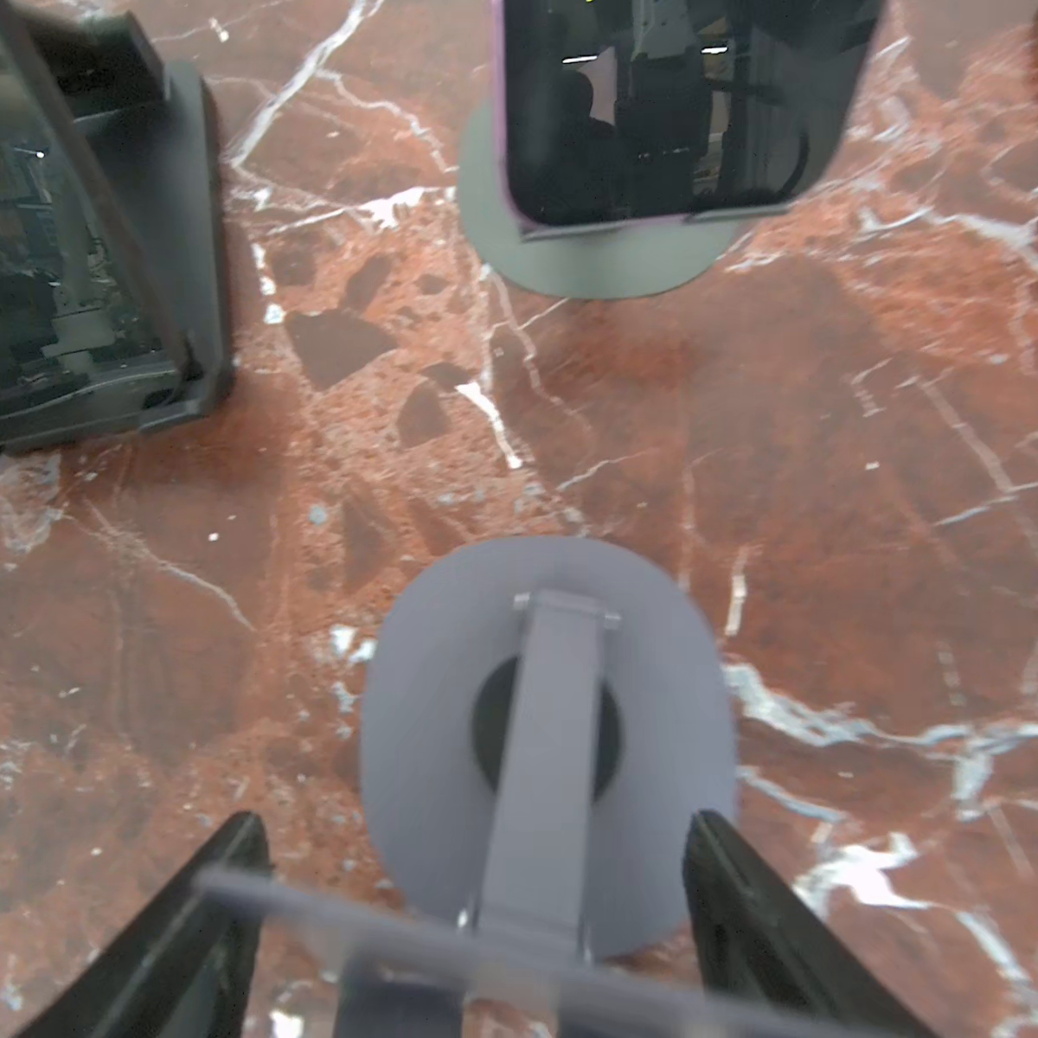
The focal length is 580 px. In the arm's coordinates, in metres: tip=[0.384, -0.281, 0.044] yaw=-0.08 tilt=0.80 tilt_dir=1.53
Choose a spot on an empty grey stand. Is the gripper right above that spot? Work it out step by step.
Empty grey stand: at (422, 683)
Going straight down, the gripper lands at: (470, 853)
Offset right in the picture ≈ -0.012 m
Offset up in the picture ≈ 0.028 m
Picture right, in the arm's axes = (cos(yaw), sin(yaw)) = (cos(-0.08), sin(-0.08)) = (0.997, -0.080)
Picture up, in the arm's axes = (-sin(yaw), cos(yaw)) = (0.080, 0.997)
Move = offset right · picture right + offset up · picture up = -0.012 · (0.997, -0.080) + 0.028 · (0.080, 0.997) = (-0.010, 0.029) m
New position = tip + move = (0.384, -0.281) + (-0.010, 0.029) = (0.374, -0.252) m
Length of the move = √((-0.010)² + 0.029²) = 0.031 m
Lined up (within 0.02 m)? 0.031 ≥ 0.02, so no
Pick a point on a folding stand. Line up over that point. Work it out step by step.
Folding stand: at (186, 224)
Going straight down, the gripper lands at: (470, 853)
Offset right in the picture ≈ -0.081 m
Offset up in the picture ≈ 0.147 m
Picture right, in the arm's axes = (cos(yaw), sin(yaw)) = (cos(-0.08), sin(-0.08)) = (0.997, -0.080)
Picture up, in the arm's axes = (-sin(yaw), cos(yaw)) = (0.080, 0.997)
Move = offset right · picture right + offset up · picture up = -0.081 · (0.997, -0.080) + 0.147 · (0.080, 0.997) = (-0.069, 0.153) m
New position = tip + move = (0.384, -0.281) + (-0.069, 0.153) = (0.315, -0.128) m
Length of the move = √((-0.069)² + 0.153²) = 0.168 m
Lined up before the move (within 0.02 m)? 0.168 ≥ 0.02, so no
